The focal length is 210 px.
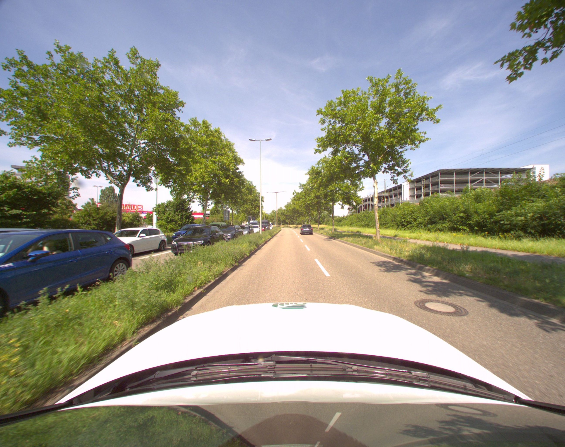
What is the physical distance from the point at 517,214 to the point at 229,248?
65.9ft

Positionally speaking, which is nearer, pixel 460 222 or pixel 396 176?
pixel 396 176

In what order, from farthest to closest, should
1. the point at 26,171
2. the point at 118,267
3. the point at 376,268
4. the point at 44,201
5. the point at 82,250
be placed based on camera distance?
1. the point at 44,201
2. the point at 26,171
3. the point at 376,268
4. the point at 118,267
5. the point at 82,250

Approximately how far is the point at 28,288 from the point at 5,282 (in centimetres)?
38

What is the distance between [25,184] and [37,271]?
58.9 ft

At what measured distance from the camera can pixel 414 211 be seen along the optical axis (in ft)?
98.9

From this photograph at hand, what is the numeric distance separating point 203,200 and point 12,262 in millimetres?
25181

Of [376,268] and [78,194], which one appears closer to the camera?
[376,268]

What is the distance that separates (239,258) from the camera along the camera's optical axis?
796cm

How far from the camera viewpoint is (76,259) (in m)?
4.37

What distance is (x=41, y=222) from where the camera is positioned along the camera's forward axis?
16842 mm

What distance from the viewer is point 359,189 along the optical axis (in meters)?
27.1

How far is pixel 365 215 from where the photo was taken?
52185 mm

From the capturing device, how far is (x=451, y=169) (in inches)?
3134

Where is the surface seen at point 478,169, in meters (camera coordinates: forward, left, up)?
(78.94, -71.80, 19.35)

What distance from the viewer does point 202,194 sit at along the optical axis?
2471 centimetres

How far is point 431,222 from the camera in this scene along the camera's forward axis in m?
25.1

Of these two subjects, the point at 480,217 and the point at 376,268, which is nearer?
the point at 376,268

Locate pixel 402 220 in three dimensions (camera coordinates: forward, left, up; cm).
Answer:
(3110, -1703, 28)

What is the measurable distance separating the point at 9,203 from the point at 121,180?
7158 millimetres

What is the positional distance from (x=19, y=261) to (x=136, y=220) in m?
26.4

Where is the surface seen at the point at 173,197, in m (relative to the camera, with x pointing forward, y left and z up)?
(28.72, 15.30, 3.27)

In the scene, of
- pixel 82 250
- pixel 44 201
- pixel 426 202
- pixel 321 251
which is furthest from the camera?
pixel 426 202
